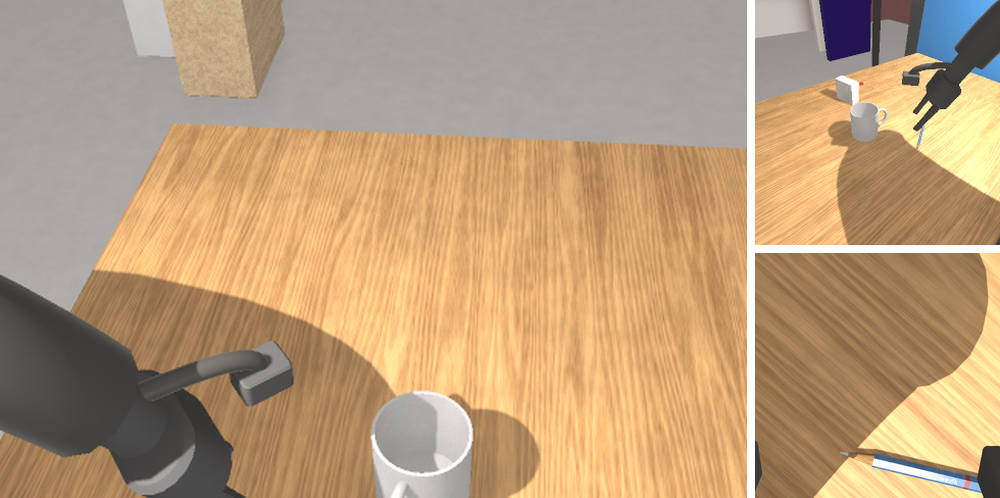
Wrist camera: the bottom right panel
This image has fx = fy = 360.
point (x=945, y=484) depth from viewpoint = 20.6 centimetres
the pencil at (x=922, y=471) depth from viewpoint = 19.8 centimetres
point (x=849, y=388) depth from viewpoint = 20.3 centimetres
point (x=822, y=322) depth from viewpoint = 20.1 centimetres
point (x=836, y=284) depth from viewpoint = 20.1 centimetres
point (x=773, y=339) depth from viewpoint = 20.2 centimetres
